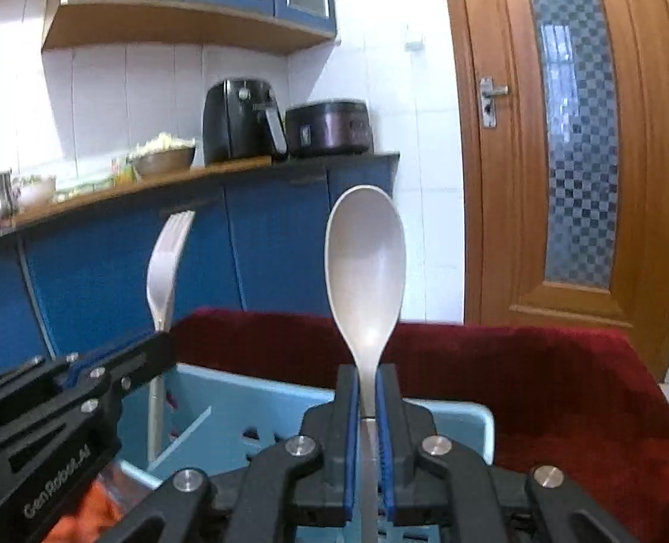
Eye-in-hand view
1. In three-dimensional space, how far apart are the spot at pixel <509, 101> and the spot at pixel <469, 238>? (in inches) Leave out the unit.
20.6
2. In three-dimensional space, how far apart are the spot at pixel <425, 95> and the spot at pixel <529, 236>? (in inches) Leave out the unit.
25.1
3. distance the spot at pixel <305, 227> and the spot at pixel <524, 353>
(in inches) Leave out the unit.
31.1
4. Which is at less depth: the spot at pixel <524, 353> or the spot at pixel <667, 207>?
spot at pixel <524, 353>
